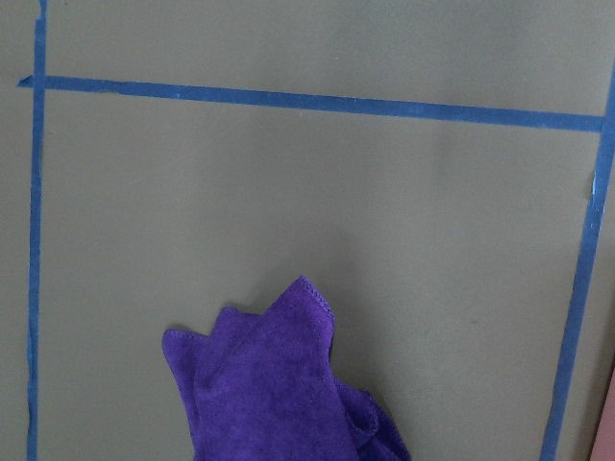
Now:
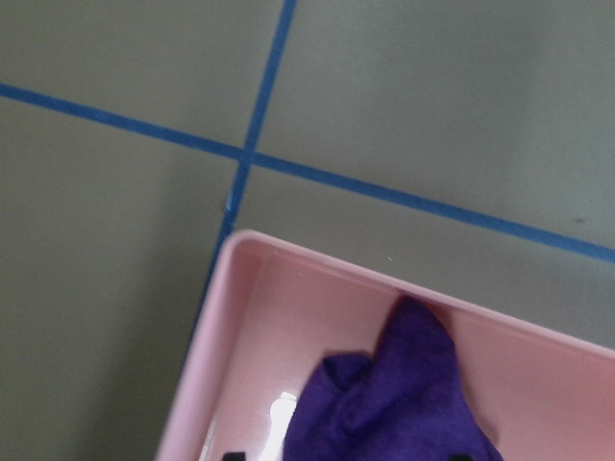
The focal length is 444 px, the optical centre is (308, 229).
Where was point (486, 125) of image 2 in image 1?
out of view
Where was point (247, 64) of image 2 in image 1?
out of view
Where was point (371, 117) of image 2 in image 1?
out of view
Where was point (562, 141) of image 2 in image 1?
out of view
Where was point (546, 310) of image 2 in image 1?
out of view
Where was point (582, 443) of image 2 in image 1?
out of view
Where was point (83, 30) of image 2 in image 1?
out of view
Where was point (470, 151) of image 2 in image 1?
out of view
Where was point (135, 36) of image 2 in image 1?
out of view
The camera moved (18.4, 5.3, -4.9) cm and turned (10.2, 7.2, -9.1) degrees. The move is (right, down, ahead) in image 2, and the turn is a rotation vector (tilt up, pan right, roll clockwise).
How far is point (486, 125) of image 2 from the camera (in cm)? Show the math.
Match in image 1: out of view, so can't triangulate
Estimated depth ≈ 34.6 cm
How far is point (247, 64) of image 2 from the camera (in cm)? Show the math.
Match in image 1: out of view, so can't triangulate
Estimated depth ≈ 35.8 cm
